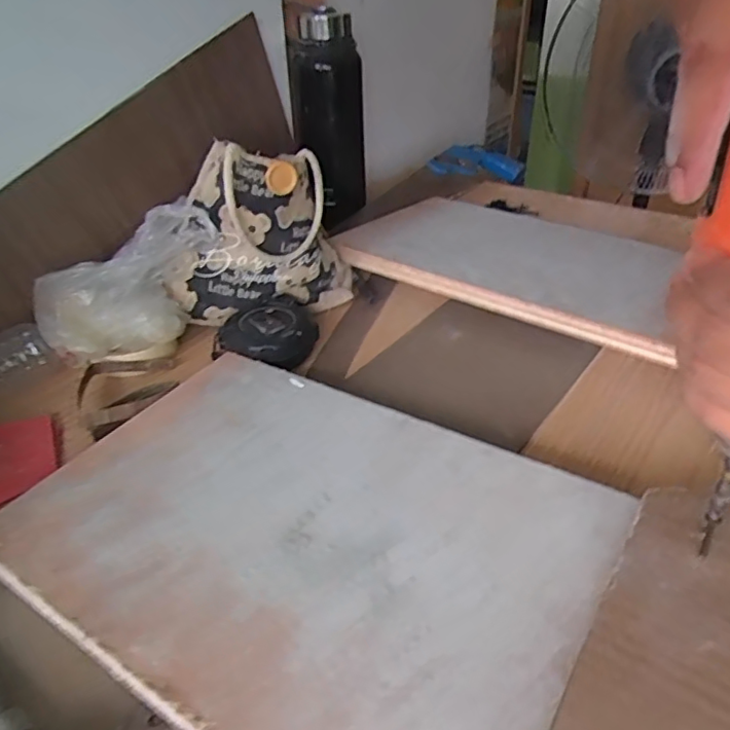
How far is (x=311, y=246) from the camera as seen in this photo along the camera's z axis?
0.60m

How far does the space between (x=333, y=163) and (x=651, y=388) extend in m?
0.48

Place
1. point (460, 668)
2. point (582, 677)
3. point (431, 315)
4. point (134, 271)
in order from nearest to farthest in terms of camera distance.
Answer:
1. point (582, 677)
2. point (460, 668)
3. point (134, 271)
4. point (431, 315)

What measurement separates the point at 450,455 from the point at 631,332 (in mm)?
225

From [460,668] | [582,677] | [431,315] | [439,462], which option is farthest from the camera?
[431,315]

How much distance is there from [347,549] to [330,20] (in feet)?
2.03

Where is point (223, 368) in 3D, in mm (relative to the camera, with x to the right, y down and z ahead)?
(-129, 3, 547)

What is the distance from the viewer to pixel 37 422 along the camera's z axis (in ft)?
1.72

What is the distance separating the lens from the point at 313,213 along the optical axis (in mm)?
595

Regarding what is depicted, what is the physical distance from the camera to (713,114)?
8.51 inches

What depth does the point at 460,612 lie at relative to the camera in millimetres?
330

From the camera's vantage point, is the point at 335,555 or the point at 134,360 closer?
the point at 335,555

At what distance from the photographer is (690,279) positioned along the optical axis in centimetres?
23.8

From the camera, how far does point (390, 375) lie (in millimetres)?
546

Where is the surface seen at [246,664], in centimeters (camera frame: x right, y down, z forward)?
(-6.2, 15.7, 31.4)

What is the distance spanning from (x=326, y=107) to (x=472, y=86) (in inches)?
23.29

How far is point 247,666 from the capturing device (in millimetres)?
313

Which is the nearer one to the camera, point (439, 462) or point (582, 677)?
point (582, 677)

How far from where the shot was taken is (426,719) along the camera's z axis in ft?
0.94

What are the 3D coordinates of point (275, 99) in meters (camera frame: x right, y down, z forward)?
(-0.116, -0.342, 0.770)

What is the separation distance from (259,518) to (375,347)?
249 millimetres

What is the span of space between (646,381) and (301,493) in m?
0.34
